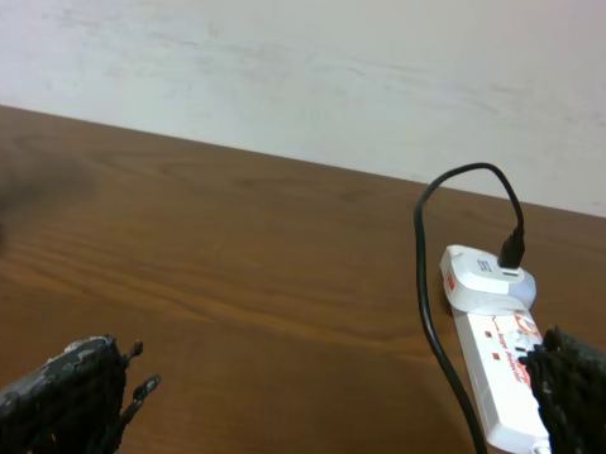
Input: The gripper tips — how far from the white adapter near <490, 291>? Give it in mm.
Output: Roughly 288 millimetres
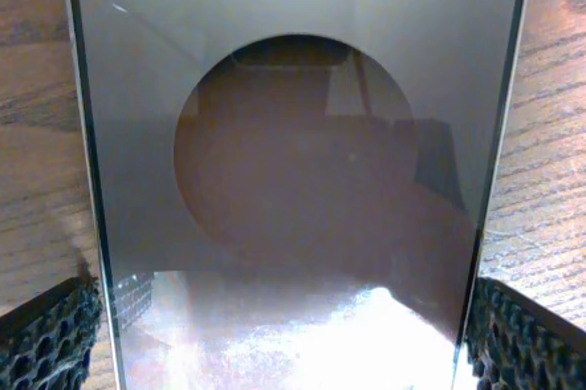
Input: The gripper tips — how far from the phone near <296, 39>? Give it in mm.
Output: Roughly 57 millimetres
